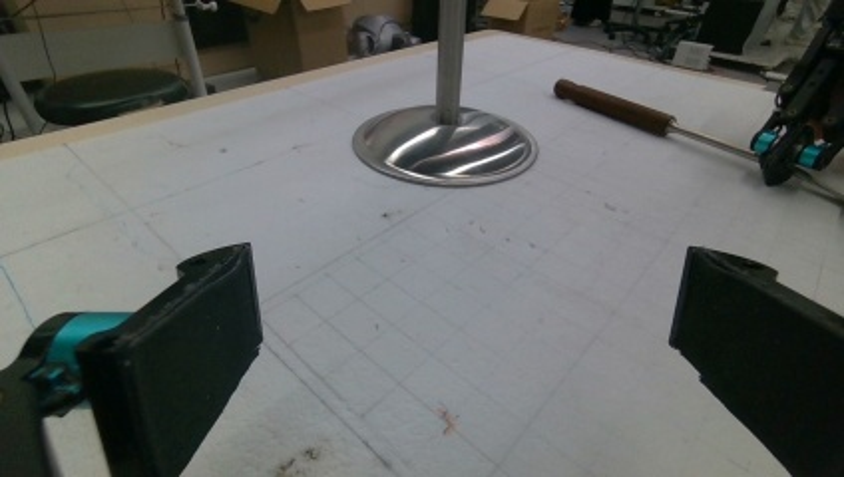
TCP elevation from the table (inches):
3.0
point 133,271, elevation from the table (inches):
0.0
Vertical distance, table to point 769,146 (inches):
1.1
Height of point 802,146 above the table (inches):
1.3
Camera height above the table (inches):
5.8
